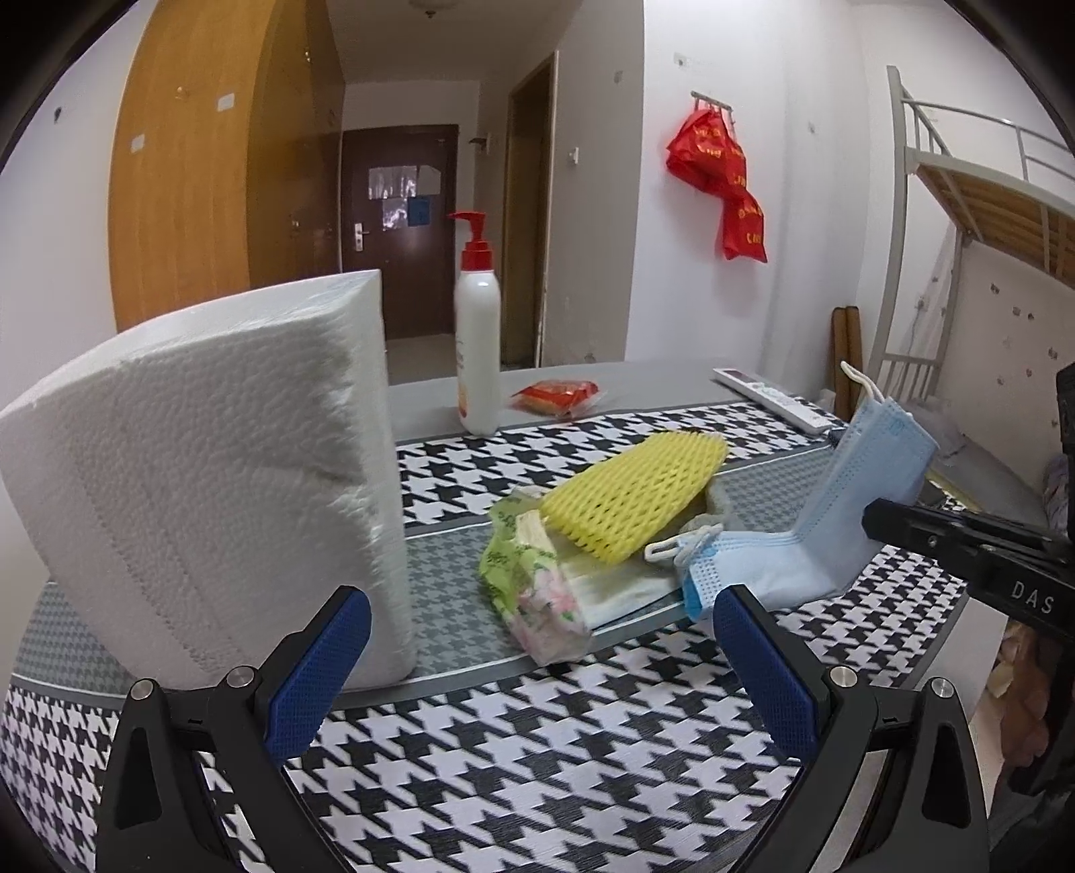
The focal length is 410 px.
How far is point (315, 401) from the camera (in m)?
0.094
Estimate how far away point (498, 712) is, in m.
0.159
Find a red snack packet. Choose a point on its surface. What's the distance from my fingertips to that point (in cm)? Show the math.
Where the fingertips would meet: pixel (540, 574), depth ≈ 13.1 cm
Red snack packet: pixel (557, 396), depth ≈ 41.1 cm
Ahead = object depth − fingertip depth = 41.1 − 13.1 = 28.0 cm
Right of the fingertips ≈ 1.7 cm
Down from the fingertips ≈ -10.5 cm
Distance = √(ahead² + right² + down²) = √(28.0² + 1.7² + (-10.5)²) = 30.0 cm
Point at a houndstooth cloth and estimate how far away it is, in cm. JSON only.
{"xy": [538, 773], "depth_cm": 13.4}
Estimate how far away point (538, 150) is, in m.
2.114
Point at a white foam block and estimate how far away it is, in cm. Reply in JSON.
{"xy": [202, 483], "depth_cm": 9.0}
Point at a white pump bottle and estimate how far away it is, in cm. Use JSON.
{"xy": [476, 329], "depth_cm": 32.4}
